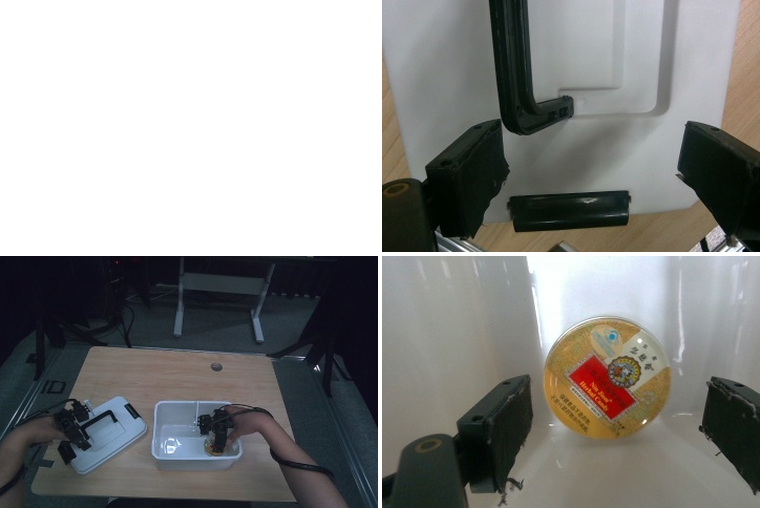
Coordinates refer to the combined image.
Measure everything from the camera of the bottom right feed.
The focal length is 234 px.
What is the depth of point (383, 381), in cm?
15.3
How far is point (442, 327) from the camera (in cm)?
14.1
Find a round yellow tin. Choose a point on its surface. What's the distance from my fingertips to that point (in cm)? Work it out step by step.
Where the fingertips would meet: at (613, 392), depth ≈ 11.2 cm
Round yellow tin: at (607, 376), depth ≈ 12.2 cm
Ahead = object depth - fingertip depth = 12.2 - 11.2 = 1.0 cm
Right of the fingertips ≈ -0.2 cm
Down from the fingertips ≈ -0.8 cm
Distance = sqrt(ahead^2 + right^2 + down^2) = sqrt(1.0^2 + (-0.2)^2 + (-0.8)^2) = 1.3 cm
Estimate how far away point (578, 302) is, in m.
0.14
